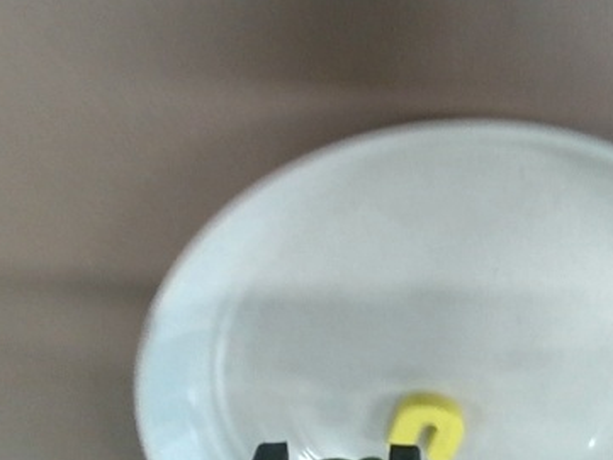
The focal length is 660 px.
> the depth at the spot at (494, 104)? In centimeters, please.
roughly 18.3cm
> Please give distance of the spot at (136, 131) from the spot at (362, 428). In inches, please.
roughly 4.9in
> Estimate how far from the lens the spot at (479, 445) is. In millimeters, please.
roughly 227mm
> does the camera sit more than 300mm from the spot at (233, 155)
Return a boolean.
false
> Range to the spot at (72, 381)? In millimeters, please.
roughly 241mm
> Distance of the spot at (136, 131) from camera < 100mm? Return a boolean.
false
